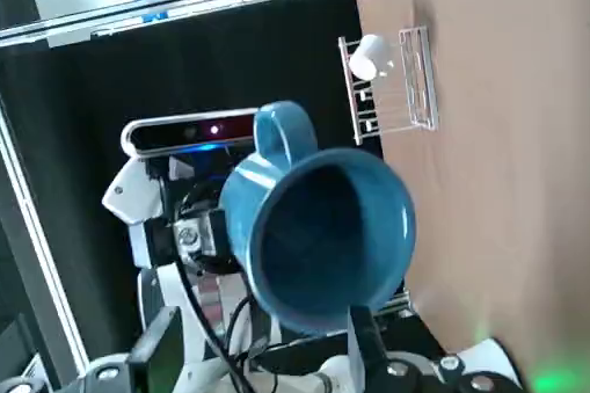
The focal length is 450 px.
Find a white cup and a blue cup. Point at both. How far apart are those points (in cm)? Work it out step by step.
White cup: pixel (371, 60), depth ~ 95.0 cm
Blue cup: pixel (321, 220), depth ~ 22.7 cm
Gap in the image plane ~ 29.2 cm
Depth gap = 95.0 - 22.7 = 72.3 cm
Distance = sqrt(gap in the image plane**2 + depth gap**2) = sqrt(29.2**2 + 72.3**2) = 78.0 cm
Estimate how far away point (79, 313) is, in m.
1.528
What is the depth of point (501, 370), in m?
0.904
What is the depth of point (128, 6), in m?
1.428
